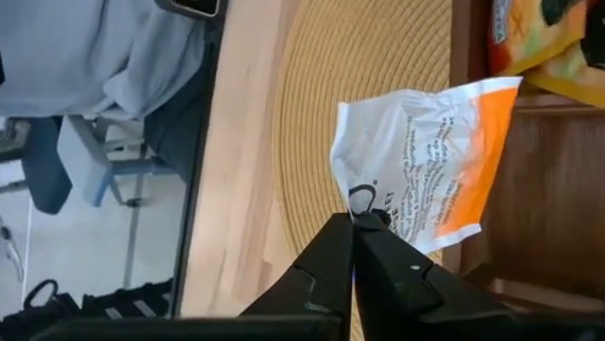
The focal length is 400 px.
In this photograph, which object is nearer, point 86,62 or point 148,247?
point 86,62

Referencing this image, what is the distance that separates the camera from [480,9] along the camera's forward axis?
0.167 metres

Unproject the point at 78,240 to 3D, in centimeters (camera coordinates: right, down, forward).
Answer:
(-142.2, 44.4, 259.9)

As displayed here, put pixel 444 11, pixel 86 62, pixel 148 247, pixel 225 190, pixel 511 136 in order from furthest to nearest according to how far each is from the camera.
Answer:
pixel 148 247 → pixel 86 62 → pixel 225 190 → pixel 444 11 → pixel 511 136

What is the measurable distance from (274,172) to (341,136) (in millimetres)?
199

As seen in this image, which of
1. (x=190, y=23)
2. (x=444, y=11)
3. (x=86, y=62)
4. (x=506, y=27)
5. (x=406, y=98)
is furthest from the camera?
(x=86, y=62)

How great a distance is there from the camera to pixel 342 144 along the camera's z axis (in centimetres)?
11.2

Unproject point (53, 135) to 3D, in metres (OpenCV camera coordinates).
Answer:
(-1.087, -0.155, 1.785)

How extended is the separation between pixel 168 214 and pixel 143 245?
291 mm

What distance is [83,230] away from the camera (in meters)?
2.530

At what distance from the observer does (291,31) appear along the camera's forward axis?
0.294 m

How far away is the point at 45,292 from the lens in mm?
596

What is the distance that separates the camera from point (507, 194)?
7.50 inches

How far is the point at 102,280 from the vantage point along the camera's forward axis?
237.5cm

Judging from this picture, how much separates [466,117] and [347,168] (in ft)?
0.131

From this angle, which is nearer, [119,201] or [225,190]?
[225,190]

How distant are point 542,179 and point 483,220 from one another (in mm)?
34

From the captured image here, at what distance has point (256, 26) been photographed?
320 mm

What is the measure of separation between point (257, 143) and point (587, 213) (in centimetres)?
22.6

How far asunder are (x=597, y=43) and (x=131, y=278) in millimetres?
2310

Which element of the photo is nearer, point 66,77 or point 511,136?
point 511,136

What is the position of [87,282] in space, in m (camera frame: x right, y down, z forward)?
(-1.335, 0.700, 2.533)

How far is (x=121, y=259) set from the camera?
218.9 cm
